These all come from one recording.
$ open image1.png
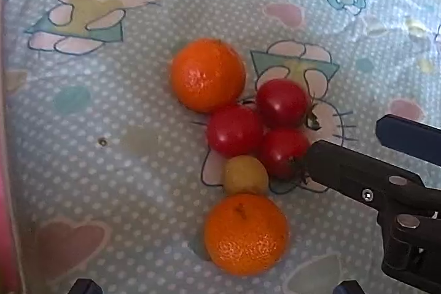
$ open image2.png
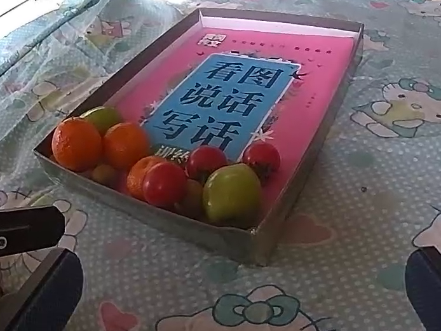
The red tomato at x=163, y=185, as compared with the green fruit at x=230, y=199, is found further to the left in the image.
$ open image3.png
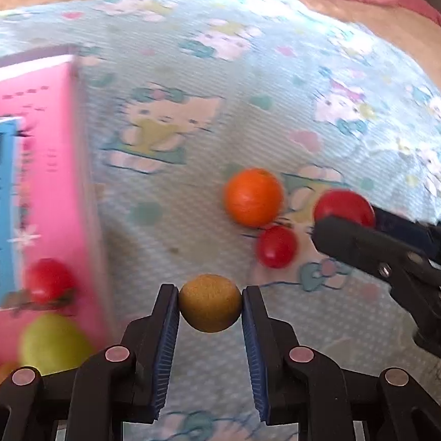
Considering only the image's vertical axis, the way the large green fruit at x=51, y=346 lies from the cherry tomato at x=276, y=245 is down.
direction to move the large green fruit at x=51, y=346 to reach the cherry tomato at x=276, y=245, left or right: right
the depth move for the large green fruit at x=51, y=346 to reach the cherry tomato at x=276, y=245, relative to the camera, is farther
